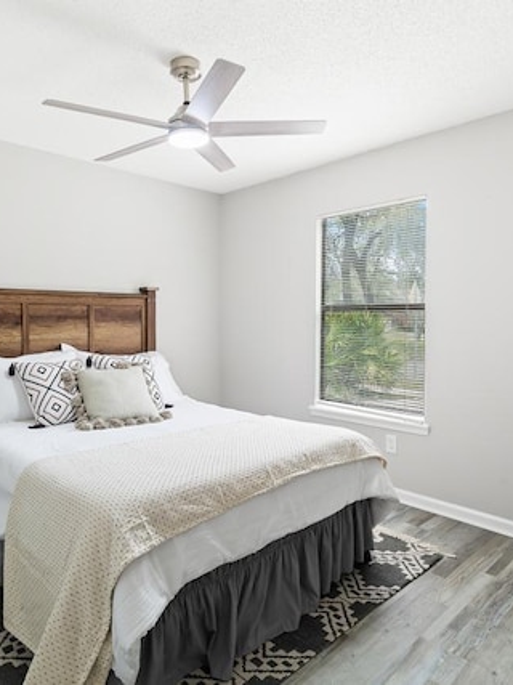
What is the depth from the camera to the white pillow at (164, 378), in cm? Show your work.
Edges: (150, 351), (177, 403)
Physical span across the line of sight ≈ 42.0 cm
Apparent span = √((177 − 150)² + (403 − 351)²) = 59 px
Focal length ≈ 500 px
Depth = focal length × physical span / apparent span = 500 × 42.0 / 59 = 355.9 cm
